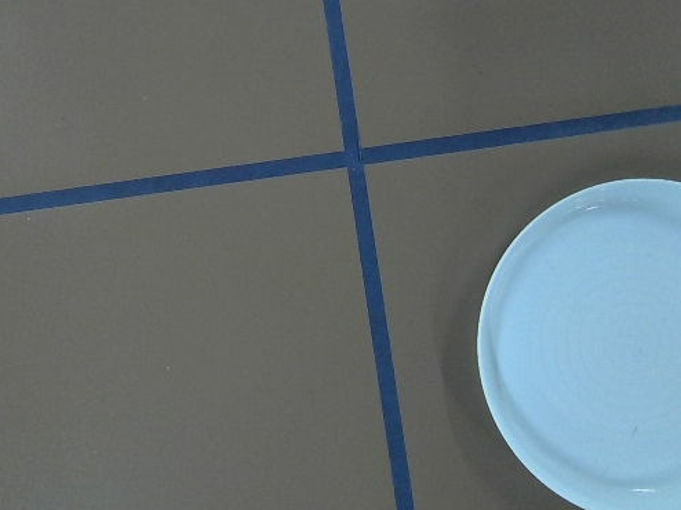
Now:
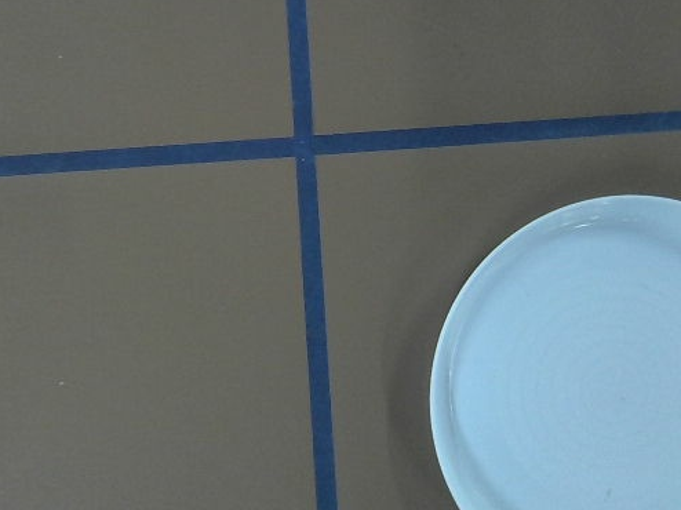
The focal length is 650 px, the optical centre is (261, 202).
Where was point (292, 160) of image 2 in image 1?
[344, 170]
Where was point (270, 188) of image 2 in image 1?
[328, 194]
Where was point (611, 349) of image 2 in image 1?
[627, 309]
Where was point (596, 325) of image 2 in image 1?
[612, 290]
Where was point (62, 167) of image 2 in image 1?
[154, 189]
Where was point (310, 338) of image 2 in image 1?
[371, 318]
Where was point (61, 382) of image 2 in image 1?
[165, 369]
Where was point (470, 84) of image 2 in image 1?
[489, 96]
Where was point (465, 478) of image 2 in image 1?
[512, 426]
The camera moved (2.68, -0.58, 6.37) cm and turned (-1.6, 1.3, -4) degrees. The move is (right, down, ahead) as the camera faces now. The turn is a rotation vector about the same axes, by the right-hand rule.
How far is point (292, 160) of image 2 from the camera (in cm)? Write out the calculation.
Same point in image 1: (344, 170)
Lens distortion: small
With the camera's turn undone = (344, 170) rotated by (1.6, -1.3, 4) degrees = (332, 157)
Parallax in x = 332 - 292 = 40 px
Pixels from centre = 332 - 261 = 71 px
Depth = (focal length × move right - pixels from centre × move ahead) / parallax = (650 × 2.68 - 71 × 6.37) / 40 = (1742 - 452.27) / 40 = 1289.73 / 40 = 32.2 cm
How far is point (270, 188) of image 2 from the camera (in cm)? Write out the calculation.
Same point in image 1: (328, 194)
Lens distortion: small
With the camera's turn undone = (328, 194) rotated by (1.6, -1.3, 4) degrees = (314, 180)
Parallax in x = 314 - 270 = 44 px
Pixels from centre = 314 - 261 = 53 px
Depth = (focal length × move right - pixels from centre × move ahead) / parallax = (650 × 2.68 - 53 × 6.37) / 44 = (1742 - 337.61) / 44 = 1404.39 / 44 = 31.9 cm
